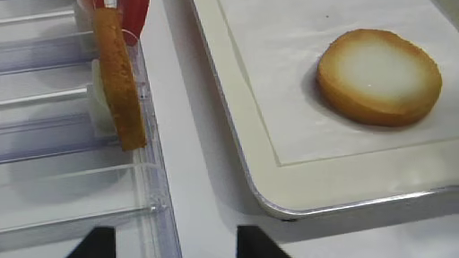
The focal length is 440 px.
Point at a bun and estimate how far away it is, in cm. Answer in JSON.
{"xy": [378, 78], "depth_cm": 37.9}
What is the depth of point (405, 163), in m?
0.352
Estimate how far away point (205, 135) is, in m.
0.387
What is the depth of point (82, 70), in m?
0.436
